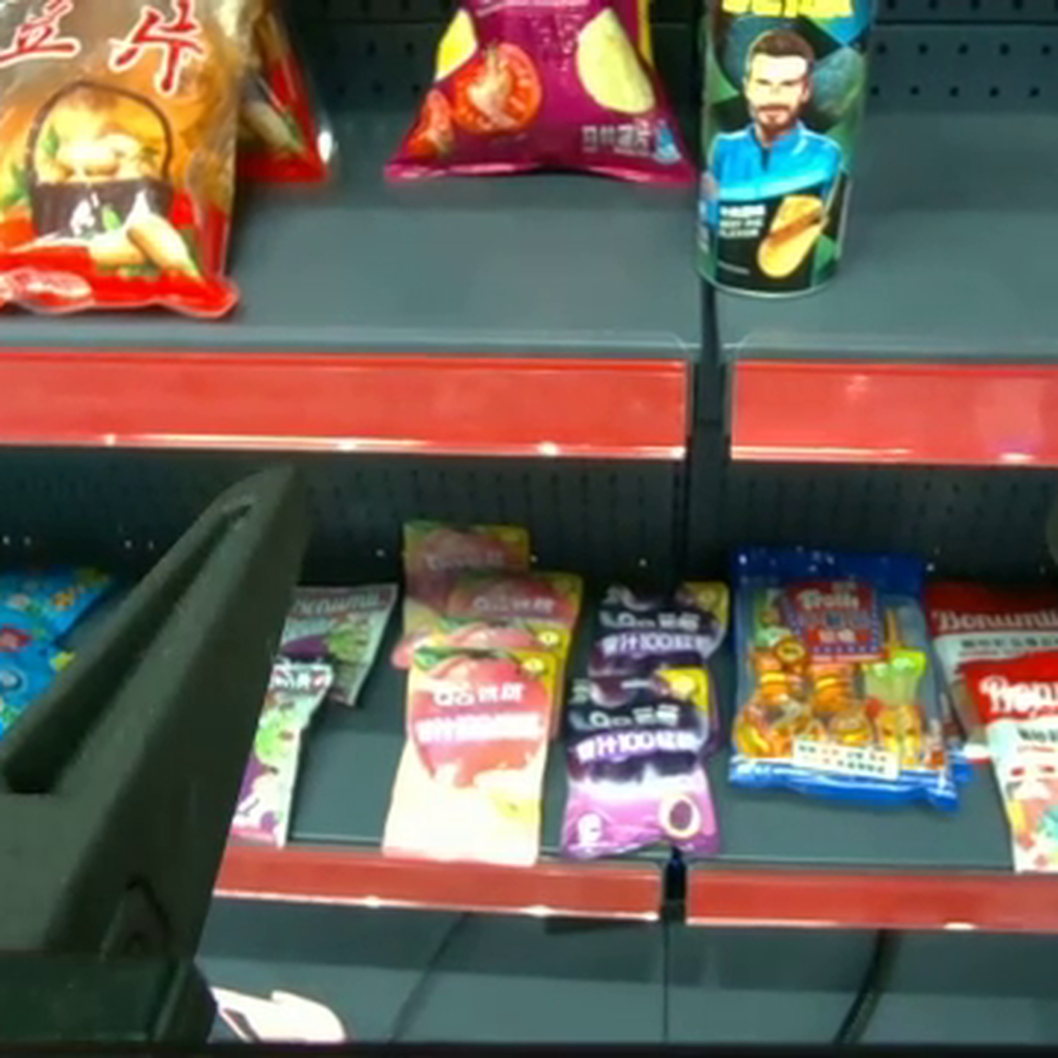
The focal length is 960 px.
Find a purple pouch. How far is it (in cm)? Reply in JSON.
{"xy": [636, 730], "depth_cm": 73.1}
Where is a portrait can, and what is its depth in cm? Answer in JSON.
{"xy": [786, 45], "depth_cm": 36.3}
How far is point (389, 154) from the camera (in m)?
0.56
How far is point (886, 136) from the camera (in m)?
0.58
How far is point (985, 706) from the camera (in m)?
0.72
